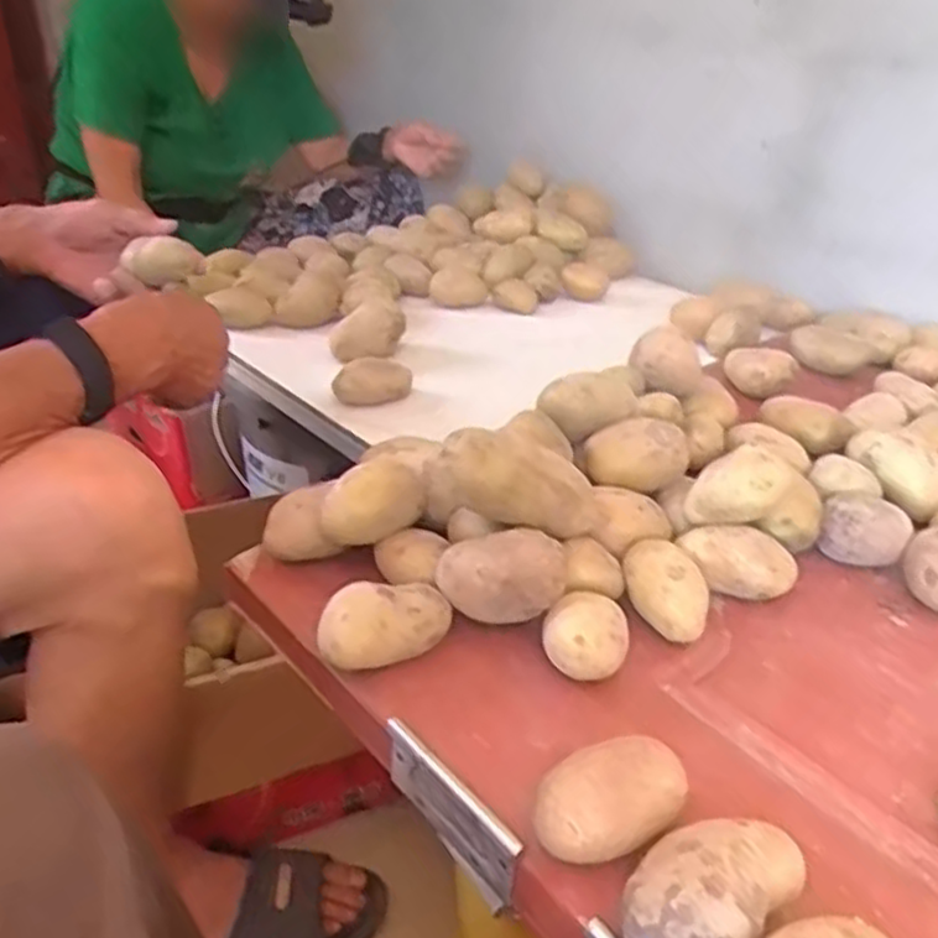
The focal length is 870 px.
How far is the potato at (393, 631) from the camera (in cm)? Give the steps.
Edge pixels: (317, 627), (450, 626)
Actual size ≈ 8.1 cm
Apparent size = √((450 - 317)² + (627 - 626)²) = 133 px
Distance = focal length × actual size / apparent size = 870 × 8.1 / 133 = 53.0 cm
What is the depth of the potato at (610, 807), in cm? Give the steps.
Edge pixels: (535, 798), (687, 798)
Actual size ≈ 7.4 cm
Apparent size = 687 - 535 = 152 px
Distance = focal length × actual size / apparent size = 870 × 7.4 / 152 = 42.4 cm
